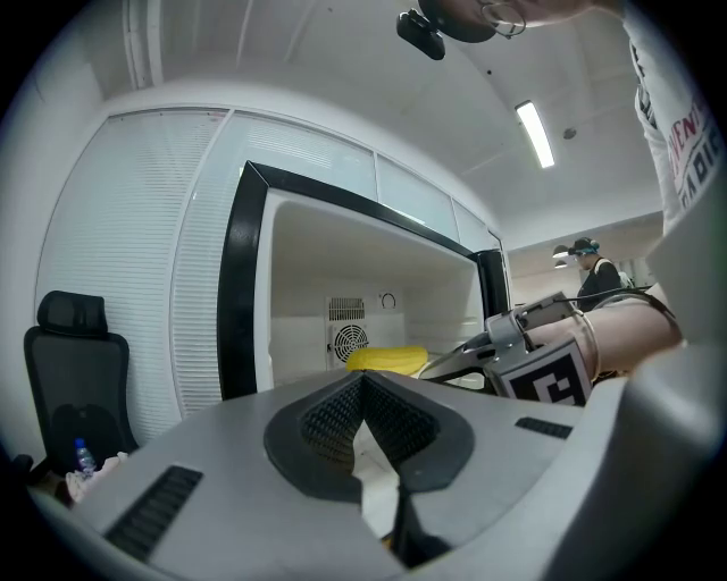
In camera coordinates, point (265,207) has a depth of 10 cm.
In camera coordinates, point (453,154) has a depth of 183 cm.
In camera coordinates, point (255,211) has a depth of 9 cm.
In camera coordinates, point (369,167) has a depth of 110 cm.
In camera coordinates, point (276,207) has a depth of 10 cm.
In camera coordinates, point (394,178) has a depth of 122 cm.
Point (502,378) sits 11 cm from the camera.
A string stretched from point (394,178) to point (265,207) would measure 143 cm.
